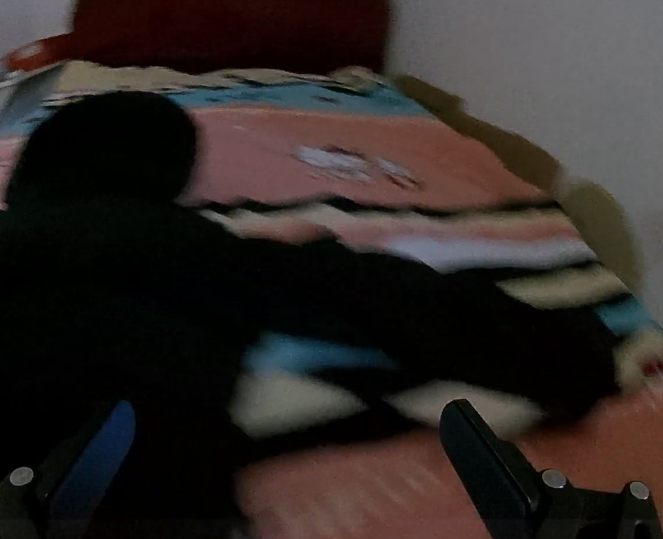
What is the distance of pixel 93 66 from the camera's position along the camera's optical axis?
44.15 inches

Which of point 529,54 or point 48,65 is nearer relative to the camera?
point 529,54

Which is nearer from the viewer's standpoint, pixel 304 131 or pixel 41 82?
pixel 304 131

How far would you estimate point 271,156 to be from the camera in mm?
677

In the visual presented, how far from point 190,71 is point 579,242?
1513mm

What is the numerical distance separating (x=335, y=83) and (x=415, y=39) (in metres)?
0.398

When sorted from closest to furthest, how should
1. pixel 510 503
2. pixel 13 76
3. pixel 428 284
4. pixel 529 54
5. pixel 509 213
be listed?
pixel 510 503
pixel 428 284
pixel 509 213
pixel 529 54
pixel 13 76

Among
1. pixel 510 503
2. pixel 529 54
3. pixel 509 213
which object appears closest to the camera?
pixel 510 503

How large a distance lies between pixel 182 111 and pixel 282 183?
8.08 inches

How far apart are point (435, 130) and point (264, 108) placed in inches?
19.06

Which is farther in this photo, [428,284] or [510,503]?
[428,284]

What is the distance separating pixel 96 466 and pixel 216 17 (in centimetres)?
165.5

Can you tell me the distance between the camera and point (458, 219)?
54.9 cm

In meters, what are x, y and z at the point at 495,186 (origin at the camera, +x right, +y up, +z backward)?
(0.335, 0.170, -0.663)

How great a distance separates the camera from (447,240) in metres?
0.486

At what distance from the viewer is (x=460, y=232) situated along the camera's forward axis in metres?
0.511

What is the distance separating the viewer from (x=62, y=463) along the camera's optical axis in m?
0.058

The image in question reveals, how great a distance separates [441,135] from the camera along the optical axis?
0.895 meters

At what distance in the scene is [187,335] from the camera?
0.252 m

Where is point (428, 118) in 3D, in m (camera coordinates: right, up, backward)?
(0.304, 0.462, -1.009)

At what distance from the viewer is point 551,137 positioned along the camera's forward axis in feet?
2.163

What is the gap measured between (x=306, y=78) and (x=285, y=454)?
4.441ft

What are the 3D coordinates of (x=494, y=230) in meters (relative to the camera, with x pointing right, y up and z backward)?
(0.256, 0.064, -0.521)
